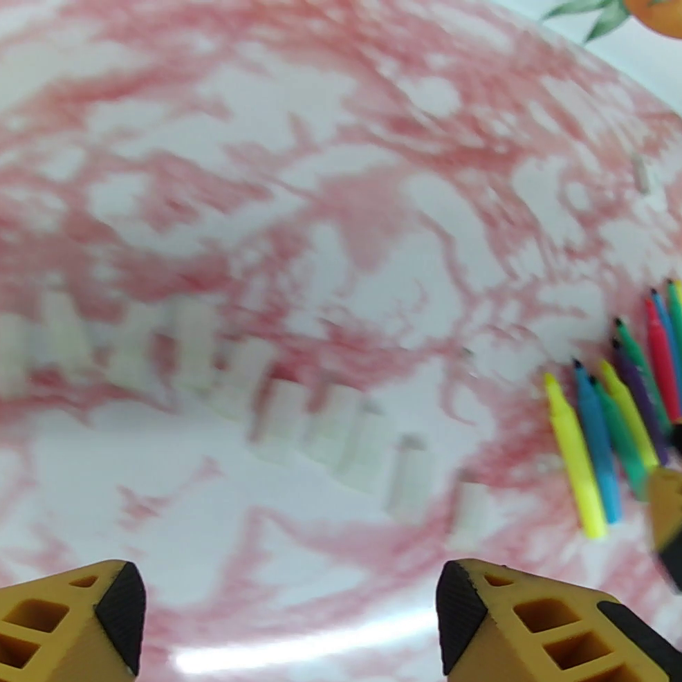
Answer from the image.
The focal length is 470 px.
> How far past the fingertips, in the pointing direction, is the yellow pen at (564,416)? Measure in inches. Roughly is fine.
Approx. 5in.
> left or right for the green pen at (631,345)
Pretty sure it's right.
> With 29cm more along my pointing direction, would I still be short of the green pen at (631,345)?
no
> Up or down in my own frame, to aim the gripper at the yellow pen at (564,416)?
Move down.
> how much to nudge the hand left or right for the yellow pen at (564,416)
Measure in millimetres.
Just about 174mm right.
